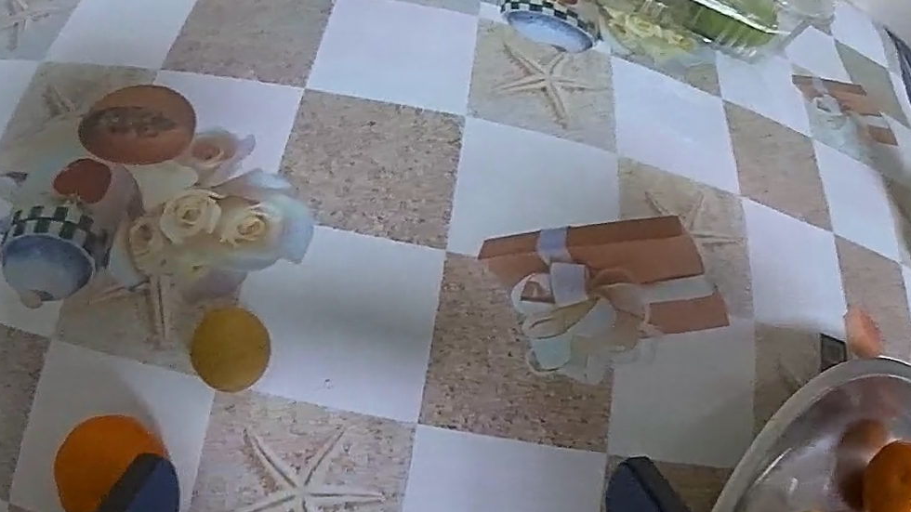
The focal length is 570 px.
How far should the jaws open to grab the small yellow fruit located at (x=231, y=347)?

Approximately 2.6 cm

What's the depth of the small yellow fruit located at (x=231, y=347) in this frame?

Approximately 16.6 cm

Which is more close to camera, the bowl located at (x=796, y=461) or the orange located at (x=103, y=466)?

The orange

